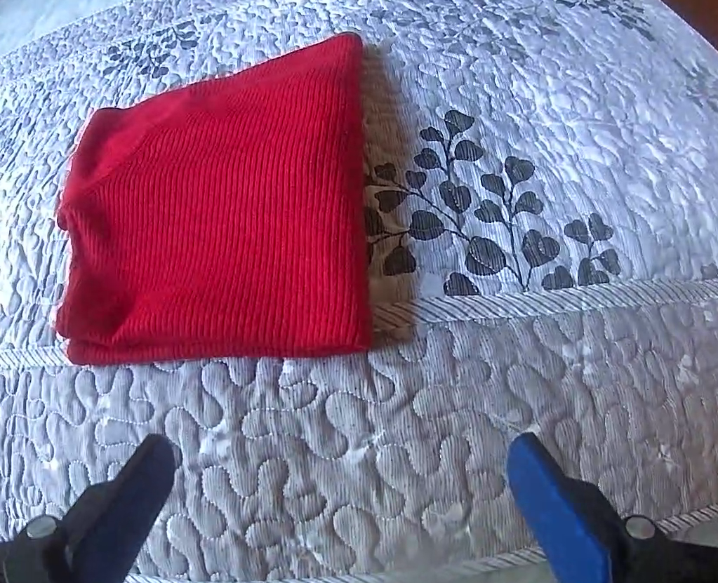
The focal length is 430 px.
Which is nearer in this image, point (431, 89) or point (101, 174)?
point (101, 174)

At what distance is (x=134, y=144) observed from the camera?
0.998ft

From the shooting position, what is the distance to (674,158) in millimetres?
290

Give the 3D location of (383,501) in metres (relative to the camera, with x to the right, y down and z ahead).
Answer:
(0.014, 0.112, 0.211)

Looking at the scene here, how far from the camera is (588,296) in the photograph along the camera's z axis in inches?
9.75

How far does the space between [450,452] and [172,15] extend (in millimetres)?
653

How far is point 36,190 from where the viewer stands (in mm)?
353

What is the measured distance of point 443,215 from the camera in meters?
0.280

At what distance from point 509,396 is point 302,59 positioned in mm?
312

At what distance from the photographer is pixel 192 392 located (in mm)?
240

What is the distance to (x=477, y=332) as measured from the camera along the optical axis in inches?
9.60

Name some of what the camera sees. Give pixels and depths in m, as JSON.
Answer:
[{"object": "garment", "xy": [220, 208], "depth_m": 0.267}]

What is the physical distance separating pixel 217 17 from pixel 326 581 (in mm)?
618

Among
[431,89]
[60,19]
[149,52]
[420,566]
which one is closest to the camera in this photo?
[420,566]

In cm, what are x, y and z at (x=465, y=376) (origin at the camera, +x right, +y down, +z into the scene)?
(6.0, 4.7, 23.3)

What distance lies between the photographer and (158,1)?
0.526 metres

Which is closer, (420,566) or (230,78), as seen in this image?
(420,566)

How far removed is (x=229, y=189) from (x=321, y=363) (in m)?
0.128
